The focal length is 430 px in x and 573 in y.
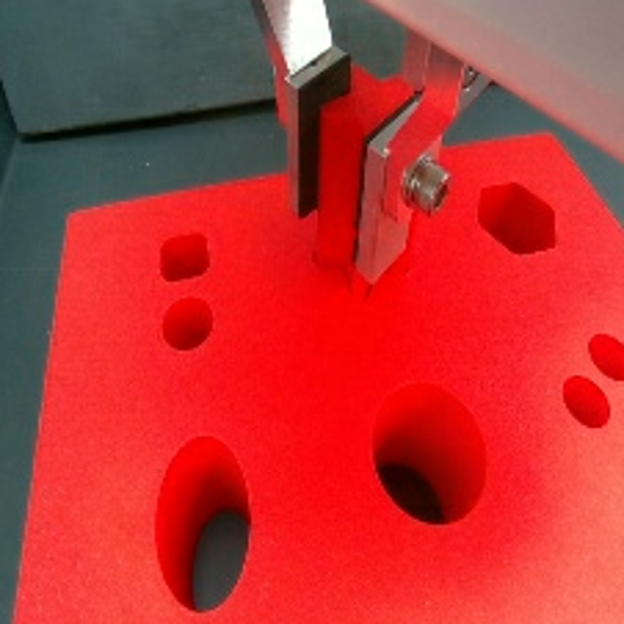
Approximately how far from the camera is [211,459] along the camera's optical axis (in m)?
0.14

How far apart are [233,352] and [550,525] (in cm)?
10.6

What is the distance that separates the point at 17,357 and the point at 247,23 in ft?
0.68

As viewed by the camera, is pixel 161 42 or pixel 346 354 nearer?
pixel 346 354

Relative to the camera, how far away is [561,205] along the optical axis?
0.623 feet

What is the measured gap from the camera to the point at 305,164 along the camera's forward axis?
13.8cm

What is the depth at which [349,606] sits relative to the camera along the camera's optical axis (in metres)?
0.11

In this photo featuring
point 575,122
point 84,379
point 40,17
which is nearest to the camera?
point 575,122

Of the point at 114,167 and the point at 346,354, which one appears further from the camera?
the point at 114,167

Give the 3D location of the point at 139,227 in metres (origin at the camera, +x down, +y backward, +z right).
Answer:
(-0.026, -0.177, -0.070)

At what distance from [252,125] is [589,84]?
0.835 feet

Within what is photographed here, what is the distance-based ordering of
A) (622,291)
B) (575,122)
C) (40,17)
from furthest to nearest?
(40,17) > (622,291) > (575,122)

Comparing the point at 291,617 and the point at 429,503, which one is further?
the point at 429,503

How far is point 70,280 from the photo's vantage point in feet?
0.54

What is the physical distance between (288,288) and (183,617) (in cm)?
8.8

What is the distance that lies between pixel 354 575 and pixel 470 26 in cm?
10.2

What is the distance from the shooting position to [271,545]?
121mm

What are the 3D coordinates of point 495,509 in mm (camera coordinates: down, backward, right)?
(43, -125, 54)

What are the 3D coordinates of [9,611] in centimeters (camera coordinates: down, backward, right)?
(8.1, -15.6, -10.9)

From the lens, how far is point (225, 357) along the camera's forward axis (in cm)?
14.8

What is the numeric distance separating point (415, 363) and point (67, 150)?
0.827 ft

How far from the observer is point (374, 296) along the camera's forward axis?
0.16m

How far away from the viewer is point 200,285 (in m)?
0.16
